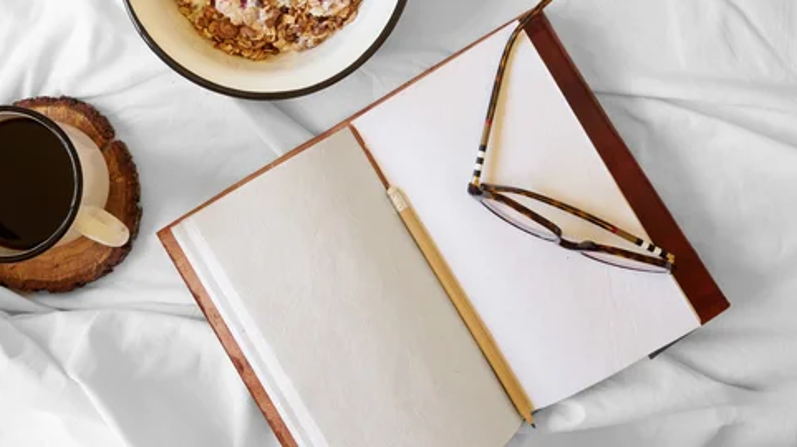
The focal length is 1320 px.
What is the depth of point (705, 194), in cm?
85.6
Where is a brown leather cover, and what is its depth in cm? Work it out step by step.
Position in the image: (597, 134)
Opposite edges: (189, 288), (637, 169)
Apparent span = √((637 − 189)² + (288 − 169)²) = 464 px
True span ≈ 28.1 cm
Distance = focal length × true span ÷ apparent span = 1320 × 28.1 ÷ 464 = 79.9 cm
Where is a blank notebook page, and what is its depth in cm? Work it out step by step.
Position in the image: (507, 262)
Opposite edges: (431, 73), (617, 368)
Apparent span = √((617 − 431)² + (368 − 73)²) = 349 px
True span ≈ 21.1 cm
Distance = focal length × true span ÷ apparent span = 1320 × 21.1 ÷ 349 = 79.8 cm
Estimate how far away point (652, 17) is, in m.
0.857
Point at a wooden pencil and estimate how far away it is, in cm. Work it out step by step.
Position in the image: (463, 303)
Opposite edges: (391, 187), (534, 424)
Apparent span = √((534 − 391)² + (424 − 187)²) = 277 px
True span ≈ 16.6 cm
Distance = focal length × true span ÷ apparent span = 1320 × 16.6 ÷ 277 = 79.1 cm
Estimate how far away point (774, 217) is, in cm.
85.7
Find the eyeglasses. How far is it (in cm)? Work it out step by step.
Position in the image: (539, 204)
Opposite edges: (489, 105), (642, 270)
Apparent span = √((642 − 489)² + (270 − 105)²) = 225 px
True span ≈ 13.5 cm
Distance = focal length × true span ÷ apparent span = 1320 × 13.5 ÷ 225 = 79.2 cm
